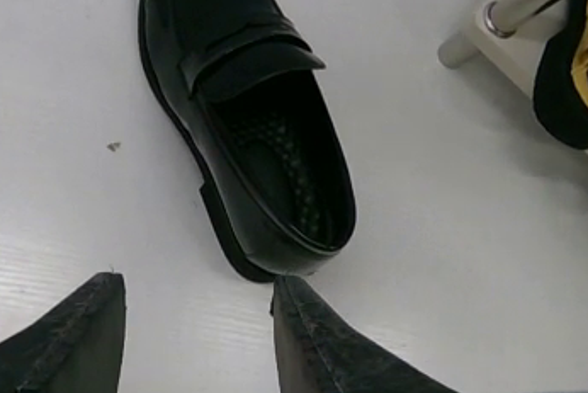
Operator: Is the black loafer located at column 228, row 67 within 2 inches of the gripper's line of approach?
Robot: no
Operator: Find the distance between the black loafer located at column 228, row 67 and the camera.
Robot: 16.6 inches
